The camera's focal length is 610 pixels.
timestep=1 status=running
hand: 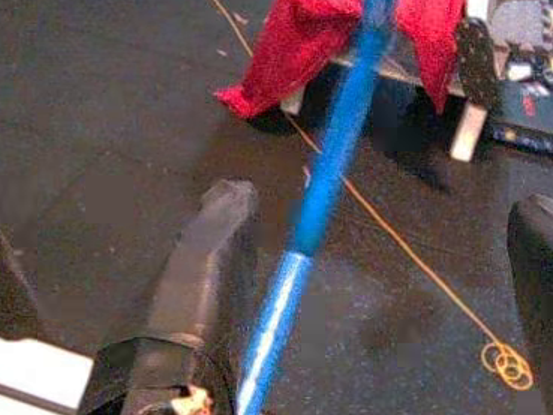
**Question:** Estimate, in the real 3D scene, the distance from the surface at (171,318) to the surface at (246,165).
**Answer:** roughly 1.257 m

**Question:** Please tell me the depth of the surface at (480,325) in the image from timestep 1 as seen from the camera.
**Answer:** roughly 1.086 m

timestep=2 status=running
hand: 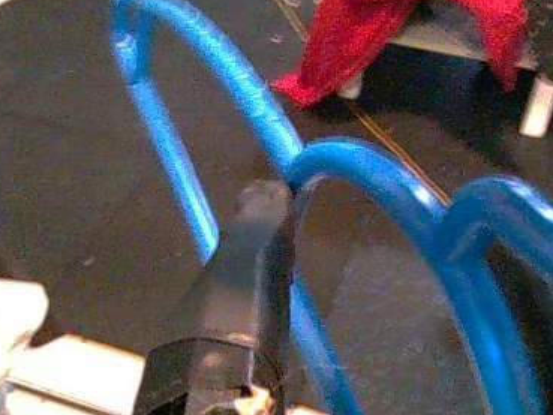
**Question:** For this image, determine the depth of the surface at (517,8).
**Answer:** roughly 0.989 m

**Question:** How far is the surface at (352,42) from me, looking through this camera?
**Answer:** roughly 1.160 m

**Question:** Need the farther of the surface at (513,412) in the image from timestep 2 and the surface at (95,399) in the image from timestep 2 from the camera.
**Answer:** the surface at (95,399) in the image from timestep 2

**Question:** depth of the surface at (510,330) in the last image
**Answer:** roughly 0.069 m

